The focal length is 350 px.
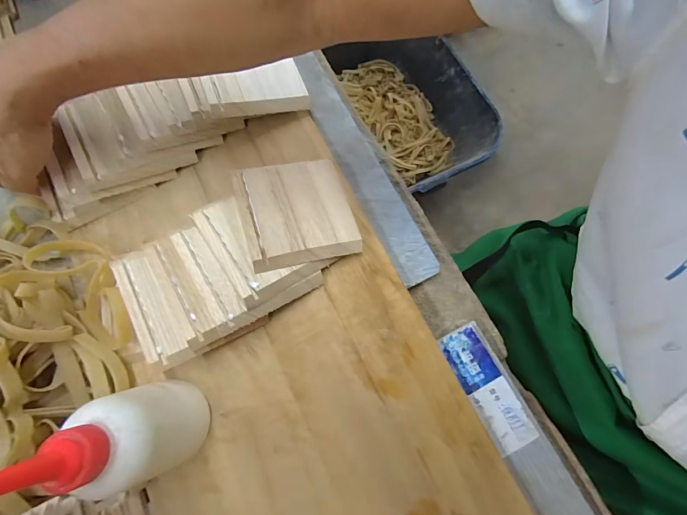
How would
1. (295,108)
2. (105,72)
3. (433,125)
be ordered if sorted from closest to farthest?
(105,72)
(295,108)
(433,125)

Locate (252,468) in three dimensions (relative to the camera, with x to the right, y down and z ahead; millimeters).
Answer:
(-71, 165, 277)

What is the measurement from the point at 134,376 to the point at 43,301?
89mm

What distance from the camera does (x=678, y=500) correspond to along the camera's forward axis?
0.310 metres

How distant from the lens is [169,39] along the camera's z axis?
0.204 m

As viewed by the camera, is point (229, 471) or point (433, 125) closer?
point (229, 471)

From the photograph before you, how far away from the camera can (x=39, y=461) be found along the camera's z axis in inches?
6.36

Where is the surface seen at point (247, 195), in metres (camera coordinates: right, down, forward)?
(-0.081, -0.052, 0.297)

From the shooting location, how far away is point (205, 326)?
0.273 meters

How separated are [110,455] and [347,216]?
0.745ft

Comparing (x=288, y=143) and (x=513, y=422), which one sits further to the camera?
(x=288, y=143)

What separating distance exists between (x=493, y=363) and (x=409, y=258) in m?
0.114

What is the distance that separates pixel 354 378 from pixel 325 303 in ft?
0.218

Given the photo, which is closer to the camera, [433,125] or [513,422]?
[513,422]

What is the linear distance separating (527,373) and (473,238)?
28.89 inches

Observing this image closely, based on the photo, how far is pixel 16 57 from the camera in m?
0.225

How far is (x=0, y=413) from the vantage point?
240 millimetres

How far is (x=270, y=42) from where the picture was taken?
21.2cm

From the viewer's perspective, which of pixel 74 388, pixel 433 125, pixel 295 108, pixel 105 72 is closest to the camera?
pixel 105 72

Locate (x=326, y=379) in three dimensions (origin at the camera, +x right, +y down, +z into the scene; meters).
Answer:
(-0.014, 0.100, 0.291)

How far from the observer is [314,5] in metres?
0.191

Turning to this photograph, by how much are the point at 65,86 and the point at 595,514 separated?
0.497 m

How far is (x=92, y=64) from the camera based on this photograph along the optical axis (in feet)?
0.730
